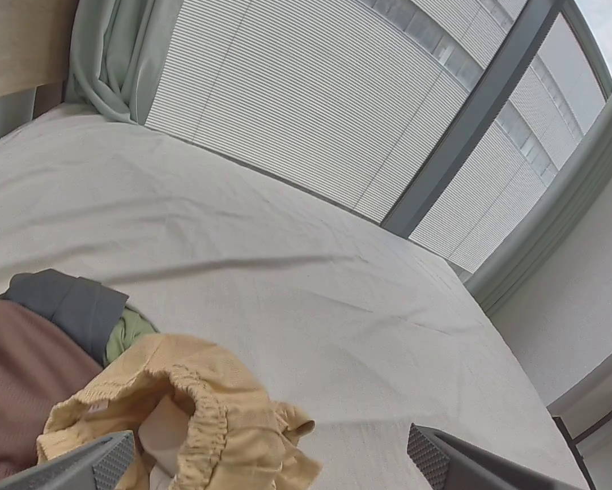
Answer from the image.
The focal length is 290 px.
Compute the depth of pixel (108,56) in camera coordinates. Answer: 72.5 centimetres
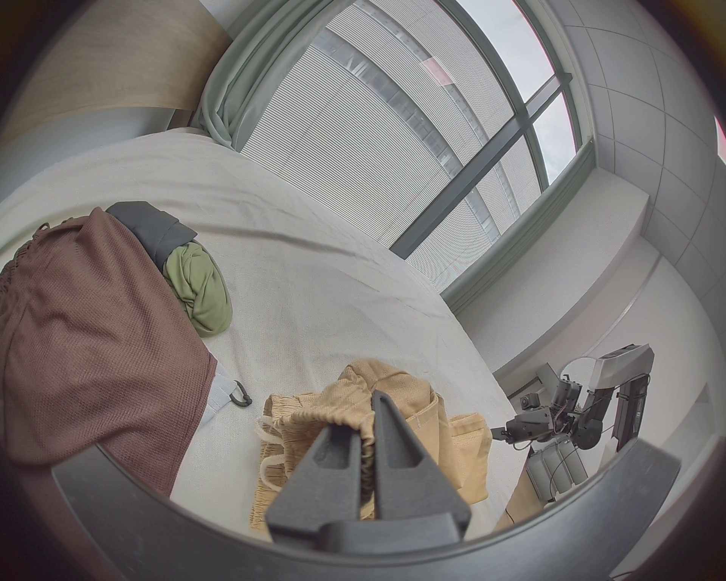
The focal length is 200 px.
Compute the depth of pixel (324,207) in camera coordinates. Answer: 107.9 centimetres
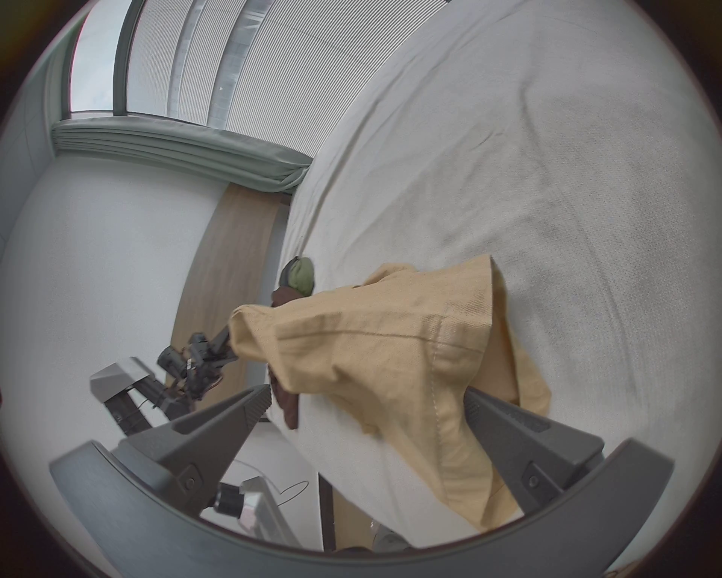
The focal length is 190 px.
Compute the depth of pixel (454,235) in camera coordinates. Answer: 18.9 centimetres
